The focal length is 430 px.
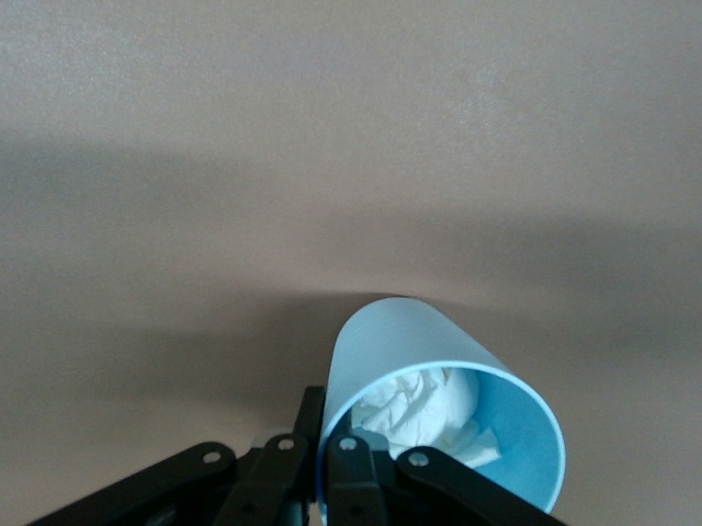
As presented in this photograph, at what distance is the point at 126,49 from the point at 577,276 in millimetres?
215

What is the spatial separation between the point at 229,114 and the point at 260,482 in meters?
0.134

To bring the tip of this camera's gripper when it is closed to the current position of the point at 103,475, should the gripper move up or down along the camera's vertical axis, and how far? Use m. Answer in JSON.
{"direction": "down", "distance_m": 0.039}

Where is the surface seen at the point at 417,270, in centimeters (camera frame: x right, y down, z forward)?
(2.8, 0.1, 19.3)

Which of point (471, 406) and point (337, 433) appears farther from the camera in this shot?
point (471, 406)

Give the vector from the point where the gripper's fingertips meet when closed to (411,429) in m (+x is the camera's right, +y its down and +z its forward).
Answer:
(0.035, 0.007, 0.017)

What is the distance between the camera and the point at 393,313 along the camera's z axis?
0.173 m

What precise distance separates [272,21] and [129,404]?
0.178 m

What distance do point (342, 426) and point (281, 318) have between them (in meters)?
0.074

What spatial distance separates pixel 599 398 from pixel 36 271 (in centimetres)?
27.4

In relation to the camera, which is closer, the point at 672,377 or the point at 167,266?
the point at 167,266

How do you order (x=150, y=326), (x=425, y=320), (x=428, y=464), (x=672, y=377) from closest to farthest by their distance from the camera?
(x=428, y=464)
(x=425, y=320)
(x=150, y=326)
(x=672, y=377)

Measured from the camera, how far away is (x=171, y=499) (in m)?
0.097

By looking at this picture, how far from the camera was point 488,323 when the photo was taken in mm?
204

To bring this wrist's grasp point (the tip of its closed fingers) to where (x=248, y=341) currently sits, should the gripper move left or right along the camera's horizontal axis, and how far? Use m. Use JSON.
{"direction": "left", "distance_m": 0.038}

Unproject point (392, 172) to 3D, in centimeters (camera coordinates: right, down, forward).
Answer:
(1.6, -4.0, 18.0)

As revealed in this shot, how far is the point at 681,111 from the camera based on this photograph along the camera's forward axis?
0.185m

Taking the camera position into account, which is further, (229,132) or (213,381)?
(213,381)

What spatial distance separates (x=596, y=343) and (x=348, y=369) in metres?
0.143

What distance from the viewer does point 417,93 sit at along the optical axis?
17.2 cm

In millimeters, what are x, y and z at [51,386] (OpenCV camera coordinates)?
(-137, 54, 191)

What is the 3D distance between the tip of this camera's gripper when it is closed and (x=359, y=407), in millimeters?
20

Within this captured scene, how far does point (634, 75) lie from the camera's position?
179mm

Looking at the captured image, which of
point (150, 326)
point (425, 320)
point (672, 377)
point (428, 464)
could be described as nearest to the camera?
point (428, 464)

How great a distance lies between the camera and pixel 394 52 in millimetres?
167

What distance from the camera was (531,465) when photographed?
0.478 feet

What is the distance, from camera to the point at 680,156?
0.627 ft
